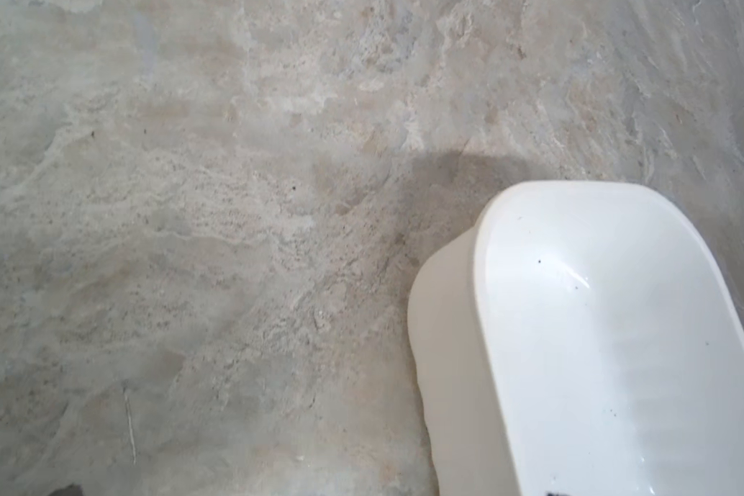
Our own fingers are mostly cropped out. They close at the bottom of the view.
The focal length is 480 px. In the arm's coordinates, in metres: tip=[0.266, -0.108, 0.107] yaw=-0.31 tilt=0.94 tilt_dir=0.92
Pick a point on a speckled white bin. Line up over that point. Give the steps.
Speckled white bin: at (593, 389)
Spot straight below the gripper: (214, 459)
Error right in the picture ≈ 0.213 m
Error up in the picture ≈ 0.028 m
Picture right, in the arm's axes = (cos(yaw), sin(yaw)) = (cos(-0.31), sin(-0.31)) = (0.952, -0.305)
Picture up, in the arm's axes = (-sin(yaw), cos(yaw)) = (0.305, 0.952)
Move = error right × picture right + error up × picture up = 0.213 × (0.952, -0.305) + 0.028 × (0.305, 0.952) = (0.211, -0.038) m
Target = tip + move = (0.266, -0.108) + (0.211, -0.038) = (0.477, -0.146) m
Length of the move = √(0.211² + (-0.038)²) = 0.214 m
Already lined up (within 0.02 m)? 0.214 ≥ 0.02, so no
